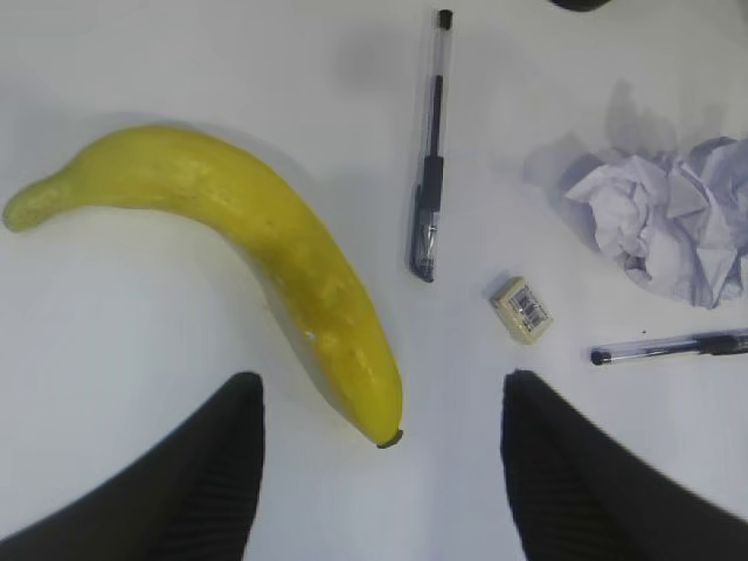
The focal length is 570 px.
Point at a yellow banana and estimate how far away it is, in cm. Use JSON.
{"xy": [188, 174], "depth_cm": 23.2}
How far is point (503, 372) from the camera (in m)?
0.323
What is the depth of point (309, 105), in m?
0.290
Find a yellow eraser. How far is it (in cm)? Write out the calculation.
Pixel: (526, 316)
Endpoints: (503, 288), (540, 335)
Size in the image = sqrt((540 - 503)^2 + (335 - 288)^2) = 60 px
True size ≈ 3.4 cm
Distance = focal length * true size / size in the image = 570 * 3.4 / 60 = 32.3 cm
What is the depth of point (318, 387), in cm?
28.3
